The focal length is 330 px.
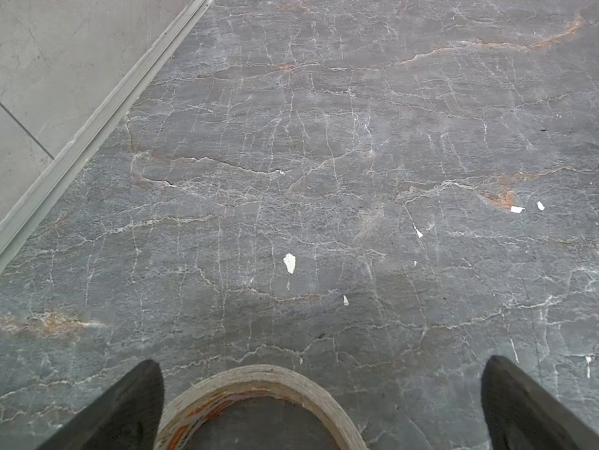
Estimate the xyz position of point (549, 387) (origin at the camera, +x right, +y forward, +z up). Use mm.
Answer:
(105, 133, -63)

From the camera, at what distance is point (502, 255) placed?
0.534ft

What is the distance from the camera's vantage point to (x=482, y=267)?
16.1cm

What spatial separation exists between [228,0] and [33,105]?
19.9cm

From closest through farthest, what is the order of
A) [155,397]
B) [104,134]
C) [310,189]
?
1. [155,397]
2. [310,189]
3. [104,134]

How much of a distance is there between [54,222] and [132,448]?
0.529 feet

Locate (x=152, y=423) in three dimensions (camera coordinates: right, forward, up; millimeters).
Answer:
(-41, 100, -52)

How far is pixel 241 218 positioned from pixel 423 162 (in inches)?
4.57

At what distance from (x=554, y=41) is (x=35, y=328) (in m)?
0.40

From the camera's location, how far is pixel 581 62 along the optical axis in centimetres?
23.2

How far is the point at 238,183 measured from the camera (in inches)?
8.02

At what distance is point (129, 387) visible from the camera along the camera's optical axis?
3.50 inches

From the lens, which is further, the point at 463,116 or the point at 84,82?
the point at 84,82

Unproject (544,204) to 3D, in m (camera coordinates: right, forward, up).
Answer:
(0.139, 0.174, 0.011)

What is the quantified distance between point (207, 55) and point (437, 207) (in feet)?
0.75

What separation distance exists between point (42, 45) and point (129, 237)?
0.608ft

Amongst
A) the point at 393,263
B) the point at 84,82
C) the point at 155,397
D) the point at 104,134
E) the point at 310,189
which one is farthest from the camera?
the point at 84,82

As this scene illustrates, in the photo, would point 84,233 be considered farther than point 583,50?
No

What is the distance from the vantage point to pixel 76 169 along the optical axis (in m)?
0.23

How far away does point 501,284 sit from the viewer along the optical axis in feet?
0.51

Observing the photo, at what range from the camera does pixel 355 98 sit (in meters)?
0.23

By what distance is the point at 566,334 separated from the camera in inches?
5.57

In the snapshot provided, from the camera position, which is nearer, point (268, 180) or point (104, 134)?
point (268, 180)
